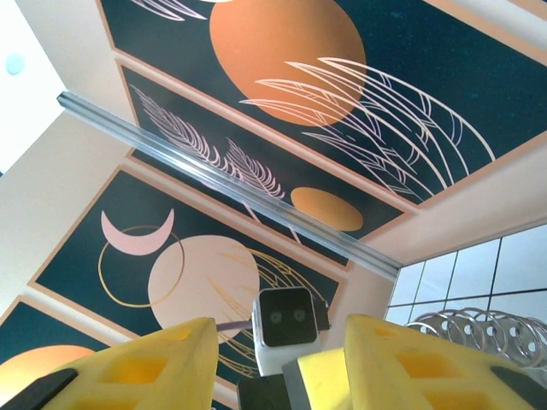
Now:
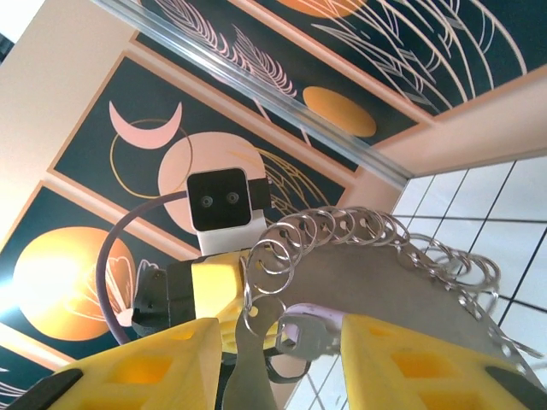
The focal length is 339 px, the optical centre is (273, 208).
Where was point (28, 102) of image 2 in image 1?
[18, 215]
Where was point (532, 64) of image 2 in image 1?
[499, 152]
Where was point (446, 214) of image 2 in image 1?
[448, 296]
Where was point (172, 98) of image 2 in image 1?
[164, 205]
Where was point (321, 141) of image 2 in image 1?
[311, 238]
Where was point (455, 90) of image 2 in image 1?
[435, 179]
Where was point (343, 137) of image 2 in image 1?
[331, 233]
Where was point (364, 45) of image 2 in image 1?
[350, 147]
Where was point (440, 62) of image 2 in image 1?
[419, 156]
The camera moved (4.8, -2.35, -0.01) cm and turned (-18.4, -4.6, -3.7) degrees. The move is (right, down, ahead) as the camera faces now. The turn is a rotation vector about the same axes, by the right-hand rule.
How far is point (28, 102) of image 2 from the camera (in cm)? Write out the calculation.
Match in image 1: (18, 215)
Lens distortion: small
With the camera's turn undone = (18, 215) rotated by (18.4, 4.6, 3.7) degrees = (50, 90)
Disparity in x = 50 - 28 = 22 px
Pixels from centre = 50 - 273 = -223 px
Depth = (focal length * move right - pixels from centre * move ahead) / disparity = (339 * 4.8 - (-223) * (-0.01)) / 22 = (1627.2 - 2.23) / 22 = 1624.97 / 22 = 73.9 cm
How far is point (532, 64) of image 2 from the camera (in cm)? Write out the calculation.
Match in image 1: (499, 152)
Lens distortion: small
With the camera's turn undone = (499, 152) rotated by (18.4, 4.6, 3.7) degrees = (577, 41)
Disparity in x = 577 - 532 = 45 px
Pixels from centre = 577 - 273 = 304 px
Depth = (focal length * move right - pixels from centre * move ahead) / disparity = (339 * 4.8 - 304 * (-0.01)) / 45 = (1627.2 - (-3.04)) / 45 = 1630.24 / 45 = 36.2 cm
